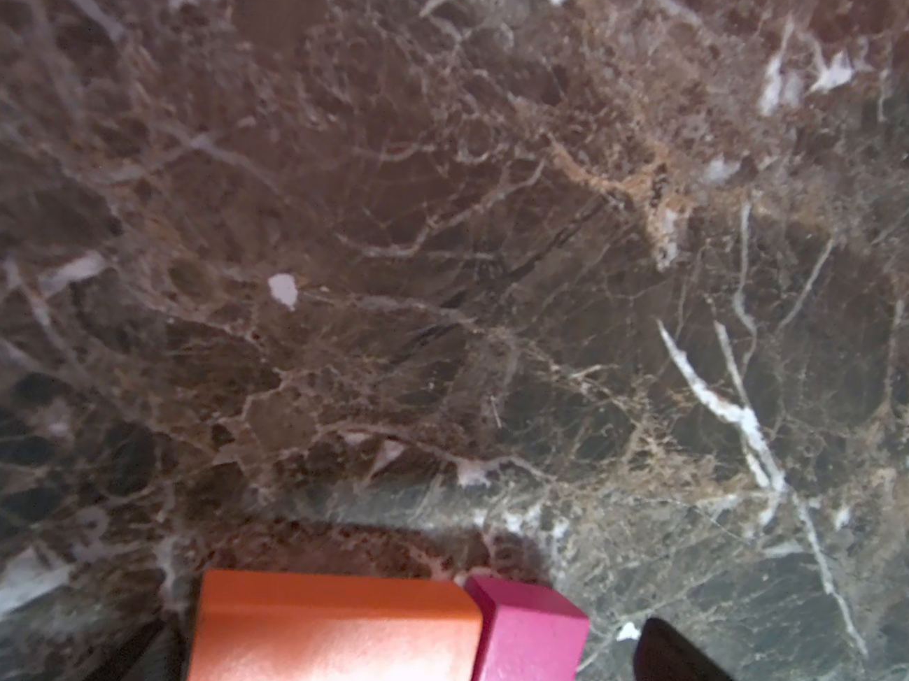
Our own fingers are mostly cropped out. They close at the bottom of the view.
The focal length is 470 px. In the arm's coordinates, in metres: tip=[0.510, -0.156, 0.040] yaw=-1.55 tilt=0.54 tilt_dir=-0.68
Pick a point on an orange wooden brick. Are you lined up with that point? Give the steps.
Orange wooden brick: at (331, 665)
Where the gripper would land: (396, 635)
Gap right in the image ~ -0.014 m
Gap up in the image ~ -0.004 m
Image right, in the arm's axes = (cos(yaw), sin(yaw)) = (cos(-1.55), sin(-1.55)) = (0.021, -1.000)
Image up, in the arm's axes = (-sin(yaw), cos(yaw)) = (1.000, 0.021)
Move = gap right * image right + gap up * image up = -0.014 * (0.021, -1.000) + (-0.004) * (1.000, 0.021) = (-0.004, 0.014) m
Target = tip + move = (0.510, -0.156) + (-0.004, 0.014) = (0.506, -0.142) m
Length of the move = sqrt((-0.004)**2 + 0.014**2) = 0.015 m
Lined up (within 0.02 m)? 0.015 < 0.02, so yes
